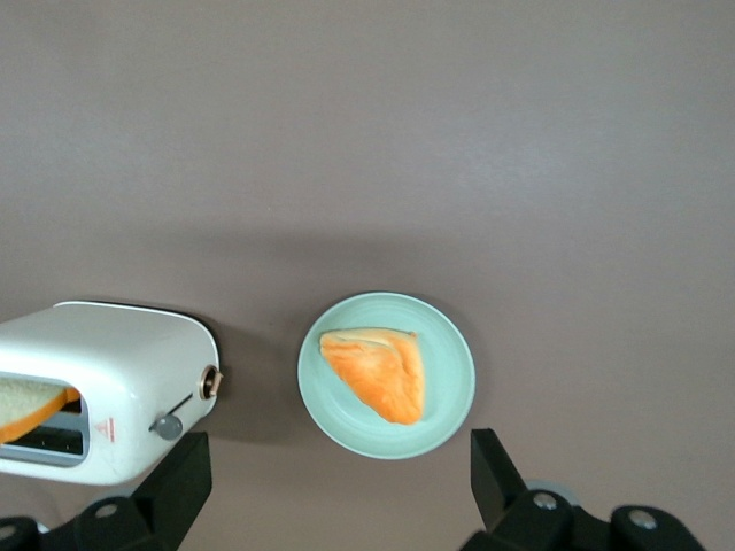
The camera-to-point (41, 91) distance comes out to 20.2 inches.
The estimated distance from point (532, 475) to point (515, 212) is 12.3 inches.
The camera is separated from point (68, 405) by 16.3 inches.
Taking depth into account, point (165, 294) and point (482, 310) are 14.9 inches apart.
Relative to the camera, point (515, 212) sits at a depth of 18.6 inches.
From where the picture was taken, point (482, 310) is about 19.5 inches away.
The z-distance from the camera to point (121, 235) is 21.0 inches.
